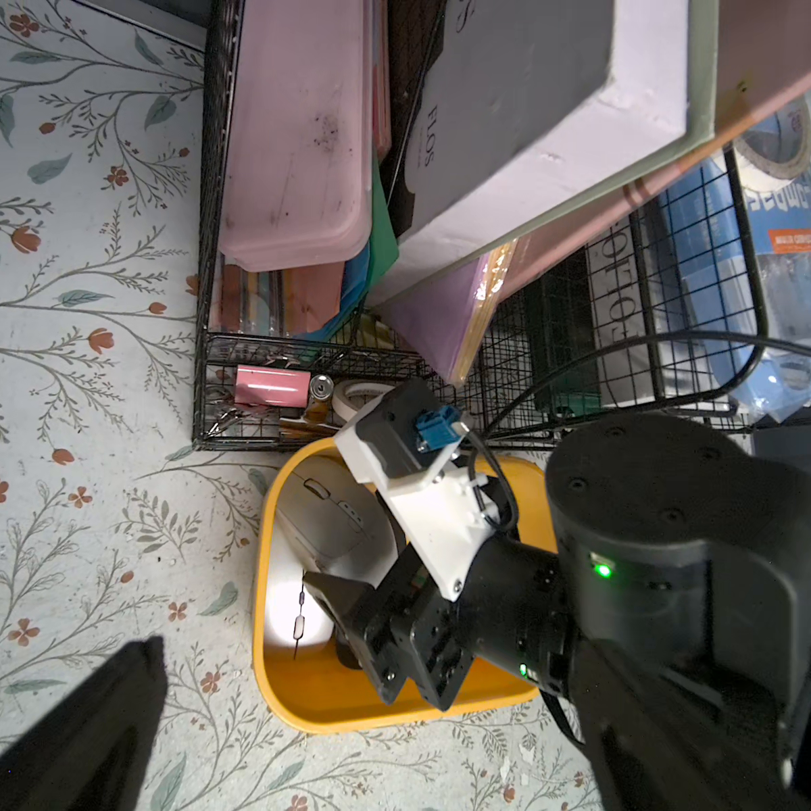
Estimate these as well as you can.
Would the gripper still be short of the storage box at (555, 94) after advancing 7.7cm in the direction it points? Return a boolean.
True
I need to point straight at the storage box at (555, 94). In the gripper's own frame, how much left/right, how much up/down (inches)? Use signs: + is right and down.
(2.4, -4.1)
